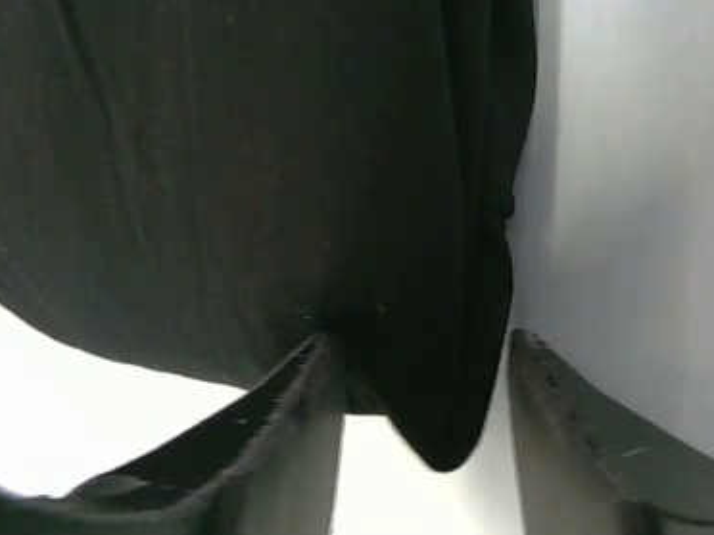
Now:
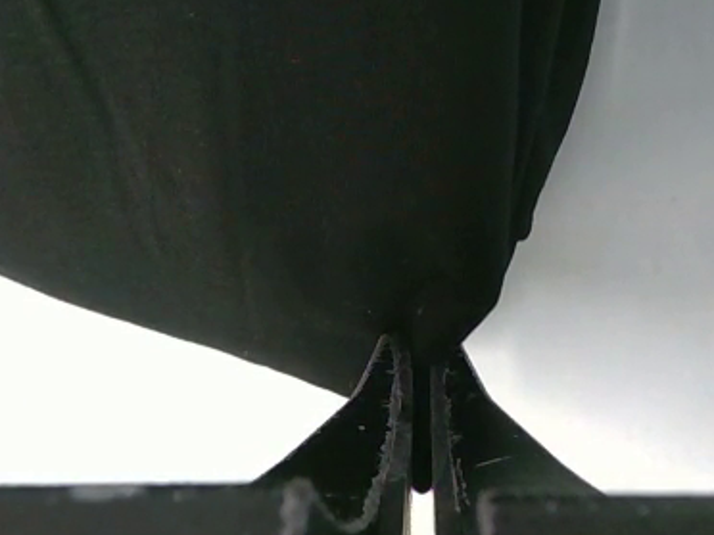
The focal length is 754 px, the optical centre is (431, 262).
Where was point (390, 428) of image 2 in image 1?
on the gripper
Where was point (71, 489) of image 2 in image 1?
on the gripper
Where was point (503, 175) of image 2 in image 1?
moved
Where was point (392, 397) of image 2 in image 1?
on the gripper
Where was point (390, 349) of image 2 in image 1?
on the gripper
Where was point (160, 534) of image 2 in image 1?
on the gripper
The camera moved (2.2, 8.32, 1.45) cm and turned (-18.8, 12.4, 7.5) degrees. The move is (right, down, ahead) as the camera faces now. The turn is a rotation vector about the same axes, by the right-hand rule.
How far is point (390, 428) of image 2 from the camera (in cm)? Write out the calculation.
In image 1: it moves with the camera, so can't triangulate
Depth by eye ≈ 9.6 cm
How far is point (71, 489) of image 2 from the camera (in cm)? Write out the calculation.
In image 1: it moves with the camera, so can't triangulate
Depth by eye ≈ 3.4 cm
